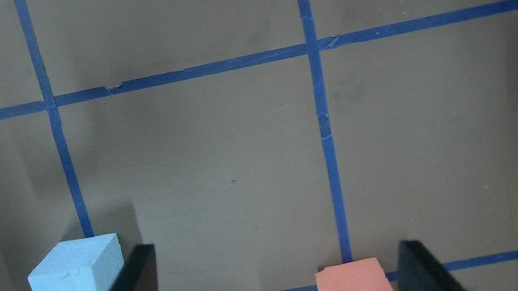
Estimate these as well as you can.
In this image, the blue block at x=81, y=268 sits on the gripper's left.
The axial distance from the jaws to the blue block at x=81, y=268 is 16.9cm.
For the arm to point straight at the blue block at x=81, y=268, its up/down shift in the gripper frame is 9.9cm down.
